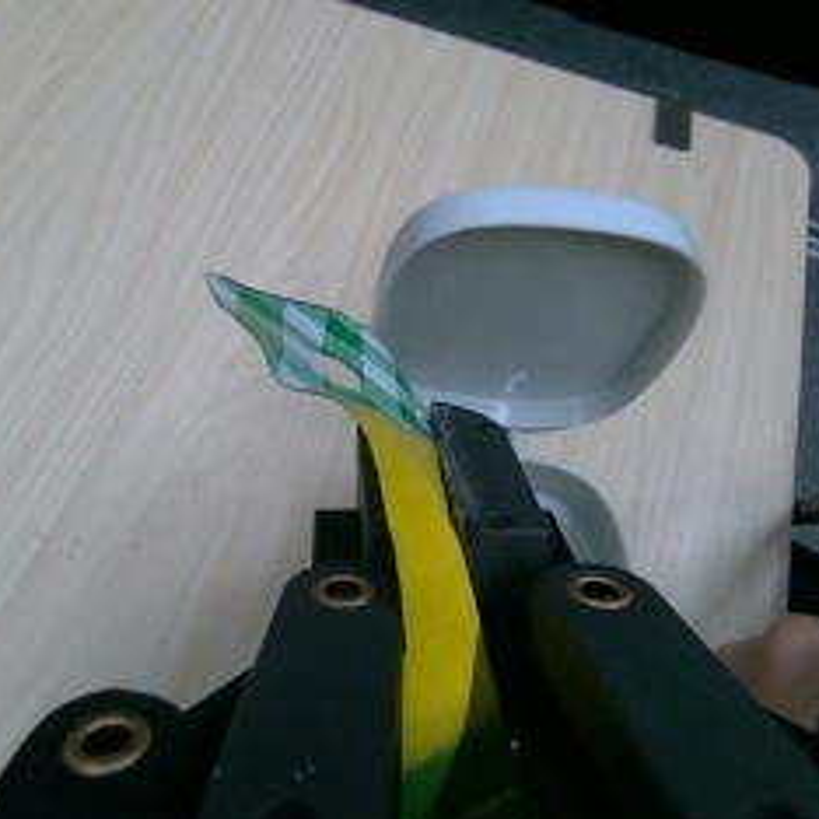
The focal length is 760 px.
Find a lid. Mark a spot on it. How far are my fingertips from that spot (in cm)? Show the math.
Where the fingertips would meet: at (422, 470), depth ≈ 11.4 cm
Lid: at (540, 285), depth ≈ 17.6 cm
Forward = object depth − fingertip depth = 17.6 − 11.4 = 6.2 cm
Right of the fingertips ≈ 3.3 cm
Down from the fingertips ≈ -3.9 cm
Distance = √(forward² + right² + down²) = √(6.2² + 3.3² + (-3.9)²) = 8.0 cm
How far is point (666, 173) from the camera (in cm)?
42.8
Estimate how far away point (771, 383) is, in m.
0.36
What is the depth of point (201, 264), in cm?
36.5
